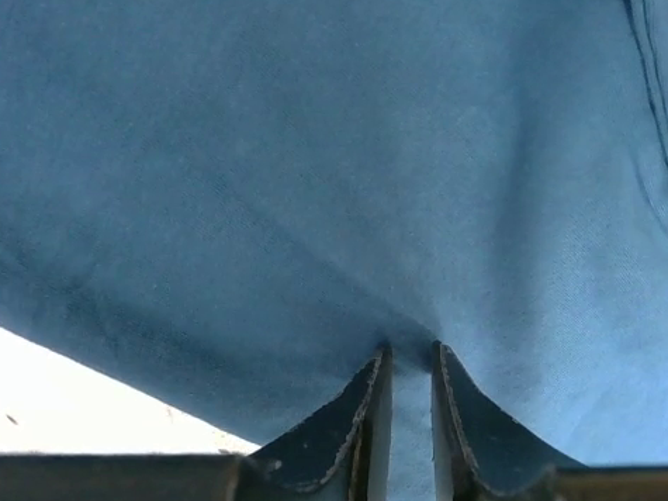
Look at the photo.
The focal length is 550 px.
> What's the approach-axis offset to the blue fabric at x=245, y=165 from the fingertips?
1.1 centimeters.
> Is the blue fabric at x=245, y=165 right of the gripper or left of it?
Left.
